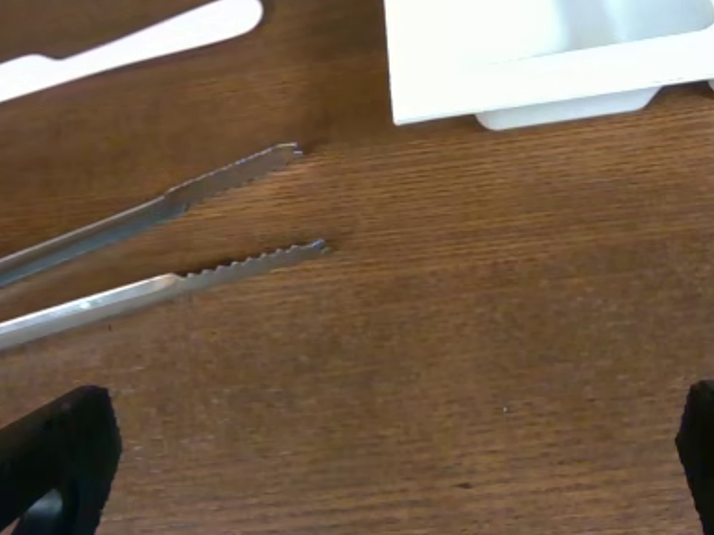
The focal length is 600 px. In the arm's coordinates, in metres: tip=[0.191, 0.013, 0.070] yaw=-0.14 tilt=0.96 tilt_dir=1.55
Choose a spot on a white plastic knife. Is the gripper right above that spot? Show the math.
White plastic knife: at (218, 21)
Going straight down, the gripper lands at: (446, 461)
Error right in the picture ≈ -0.092 m
Error up in the picture ≈ 0.175 m
Picture right, in the arm's axes = (cos(yaw), sin(yaw)) = (cos(-0.14), sin(-0.14)) = (0.990, -0.140)
Picture up, in the arm's axes = (-sin(yaw), cos(yaw)) = (0.140, 0.990)
Move = error right × picture right + error up × picture up = -0.092 × (0.990, -0.140) + 0.175 × (0.140, 0.990) = (-0.067, 0.186) m
Target = tip + move = (0.191, 0.013) + (-0.067, 0.186) = (0.124, 0.199) m
Length of the move = √((-0.067)² + 0.186²) = 0.198 m
Lined up (within 0.02 m)? 0.198 ≥ 0.02, so no
